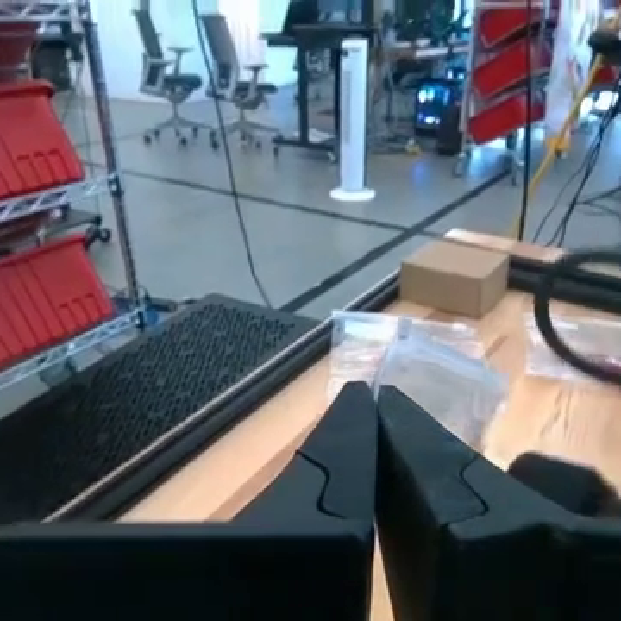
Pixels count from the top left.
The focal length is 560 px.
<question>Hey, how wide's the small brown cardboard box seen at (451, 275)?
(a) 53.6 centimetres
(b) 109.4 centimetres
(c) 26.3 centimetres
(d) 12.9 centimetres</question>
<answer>(d)</answer>
